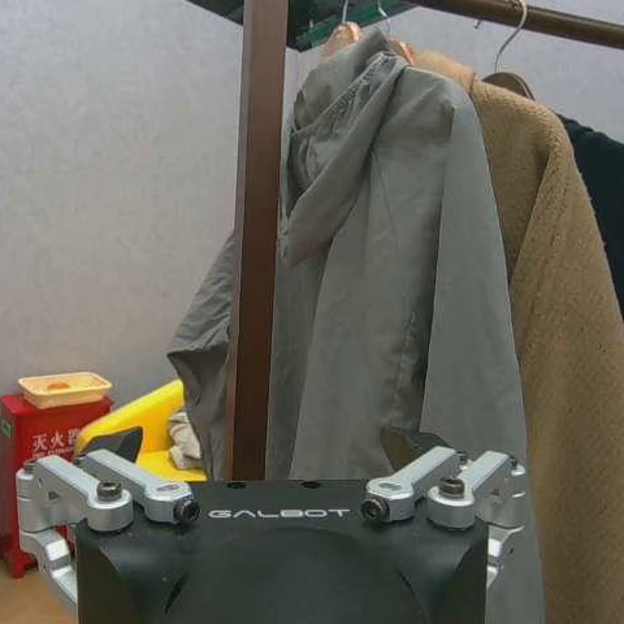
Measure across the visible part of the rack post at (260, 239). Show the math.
Physical size ≈ 4.0 cm
Edge pixels: (236, 238), (276, 240)
Apparent size = √((276 - 236)² + (240 - 238)²) = 40 px
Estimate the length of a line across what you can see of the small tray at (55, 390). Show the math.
Physical size ≈ 29.6 cm
Edge pixels: (23, 394), (111, 385)
Apparent size = √((111 - 23)² + (394 - 385)²) = 88 px
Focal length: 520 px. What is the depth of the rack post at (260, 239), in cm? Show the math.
Depth = focal length · physical size / apparent size = 520 · 4.0 / 40 = 52.0 cm
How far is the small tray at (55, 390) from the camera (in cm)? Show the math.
Depth = focal length · physical size / apparent size = 520 · 29.6 / 88 = 174.9 cm
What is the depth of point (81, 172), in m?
1.93
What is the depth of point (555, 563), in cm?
32.5
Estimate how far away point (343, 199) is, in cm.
42.8
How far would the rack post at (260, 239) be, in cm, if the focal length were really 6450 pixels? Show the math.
Depth = focal length · physical size / apparent size = 6450 · 4.0 / 40 = 645.0 cm
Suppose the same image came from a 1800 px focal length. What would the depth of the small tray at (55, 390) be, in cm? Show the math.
Depth = focal length · physical size / apparent size = 1800 · 29.6 / 88 = 605.5 cm
